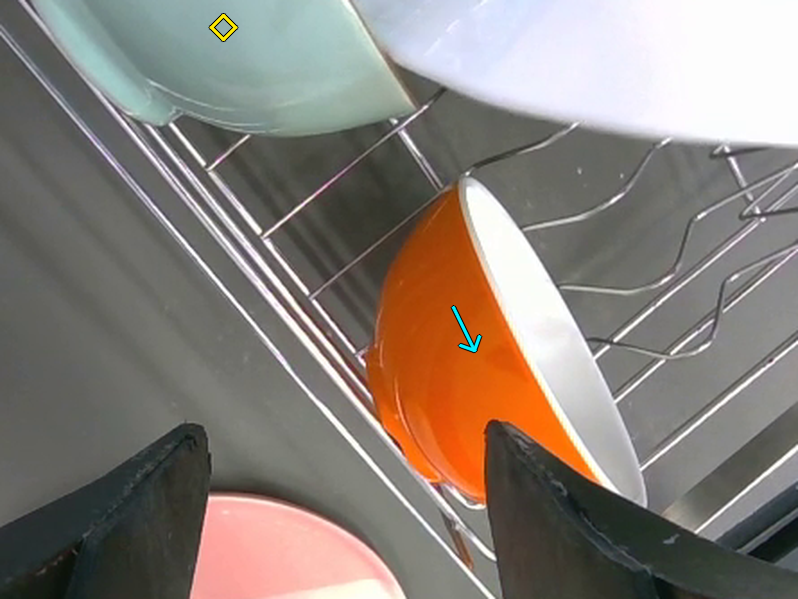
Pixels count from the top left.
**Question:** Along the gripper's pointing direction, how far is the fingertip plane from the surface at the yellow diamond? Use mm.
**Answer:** 55

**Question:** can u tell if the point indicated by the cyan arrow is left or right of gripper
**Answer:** right

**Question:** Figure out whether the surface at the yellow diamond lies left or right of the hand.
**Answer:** left

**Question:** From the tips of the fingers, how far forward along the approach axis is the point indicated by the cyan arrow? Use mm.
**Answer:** 27

